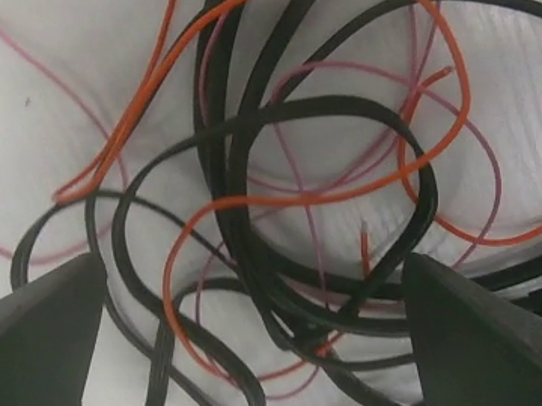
How far off is pixel [6, 292] from whoever took this picture?
234mm

What is the depth value of pixel [295, 71]?
171mm

What depth would a depth sensor at the camera report for pixel [270, 103]?
175mm

what's the real distance pixel [533, 54] to pixel [196, 369]
159mm

Pixel [196, 369]: how much farther than pixel [356, 39]?
61mm

Measure the straight-line distance from pixel [295, 71] to pixel [172, 366].
126mm

Out of pixel [533, 54] and pixel [172, 366], which is closer in?
pixel [533, 54]

Q: distance between pixel [6, 292] and pixel [270, 103]?
139mm

